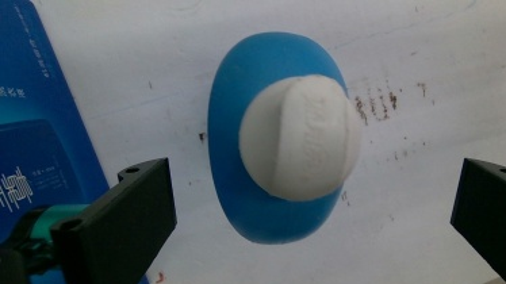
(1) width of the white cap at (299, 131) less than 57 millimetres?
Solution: yes
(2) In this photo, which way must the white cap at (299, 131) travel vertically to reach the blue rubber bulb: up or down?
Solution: up
